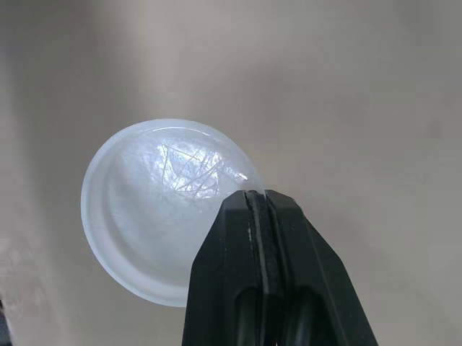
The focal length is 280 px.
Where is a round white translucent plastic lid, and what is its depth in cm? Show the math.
Pixel: (157, 182)
Edges: (109, 274), (210, 127)
Span in pixels = sqrt((210 - 109)**2 + (274 - 127)**2) = 178 px
Physical span ~ 6.5 cm
Distance from the camera = focal length * physical span / span in pixels = 280 * 6.5 / 178 = 10.2 cm
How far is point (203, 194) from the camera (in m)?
0.11
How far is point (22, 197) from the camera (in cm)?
15.8
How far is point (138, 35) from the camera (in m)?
0.16
